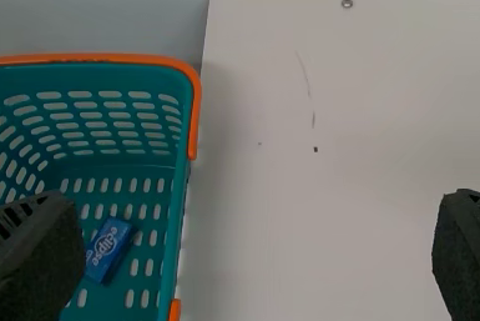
### Not the pixel distance, the real one: how far is the basket seen at (97, 128) from the blue box seen at (109, 246)? (Unit: mm) Spell it out.
One hundred forty-four millimetres

### Need to know how long the blue box is before moving on. (Unit: mm) Spell it out.
Seventy-three millimetres

### In this picture, how far from the camera is the basket? (Unit: mm) Spell it out.
Five hundred ninety millimetres

### Work out how far the blue box is from the camera's viewpoint. (Unit: mm) Spell it out.
Five hundred seventy-seven millimetres

